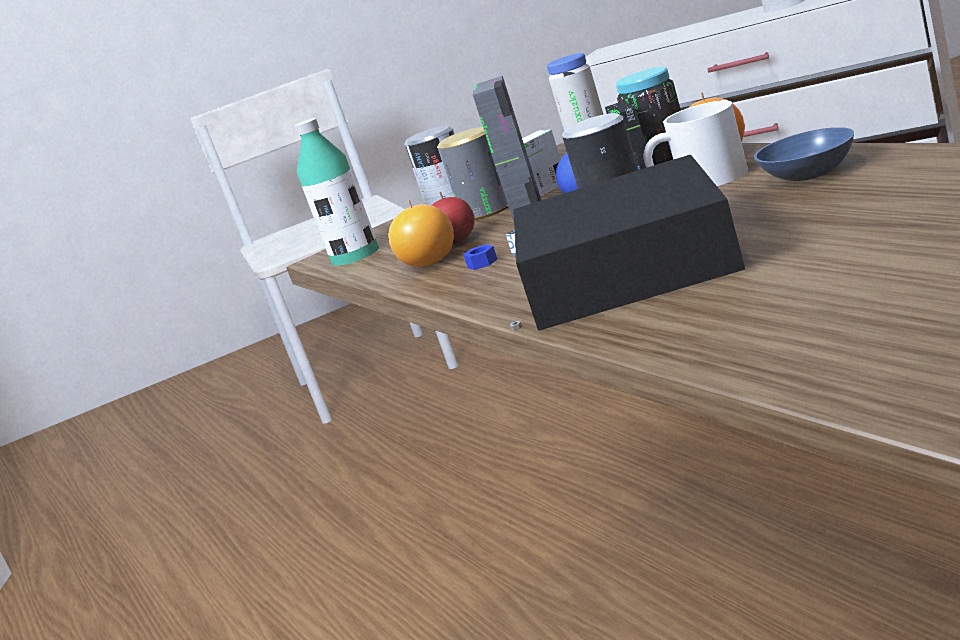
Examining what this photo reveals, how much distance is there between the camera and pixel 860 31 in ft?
7.621

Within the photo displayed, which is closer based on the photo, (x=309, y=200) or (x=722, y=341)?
(x=722, y=341)

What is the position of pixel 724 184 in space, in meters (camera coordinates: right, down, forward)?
(0.283, -0.157, 1.304)

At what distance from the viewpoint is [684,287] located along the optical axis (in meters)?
1.033

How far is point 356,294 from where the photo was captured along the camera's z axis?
1.414m

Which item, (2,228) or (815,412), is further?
(2,228)

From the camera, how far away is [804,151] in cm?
127.1

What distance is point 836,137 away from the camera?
124.8cm

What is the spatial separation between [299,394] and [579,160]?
2182 millimetres

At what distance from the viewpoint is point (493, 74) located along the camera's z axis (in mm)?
4056

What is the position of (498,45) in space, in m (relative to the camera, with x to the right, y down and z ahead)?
(0.066, -0.985, 4.038)

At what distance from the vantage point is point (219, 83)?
3.774 meters

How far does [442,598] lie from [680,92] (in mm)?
1246

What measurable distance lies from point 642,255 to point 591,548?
1137mm

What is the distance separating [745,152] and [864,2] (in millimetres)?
1090

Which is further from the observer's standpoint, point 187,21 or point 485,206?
point 187,21

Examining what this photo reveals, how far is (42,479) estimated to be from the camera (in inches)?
132.57

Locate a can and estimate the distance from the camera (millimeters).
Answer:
[473,172], 1496 millimeters

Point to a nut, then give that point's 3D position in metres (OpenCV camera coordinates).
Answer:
[480,257], at (0.001, -0.072, 1.298)
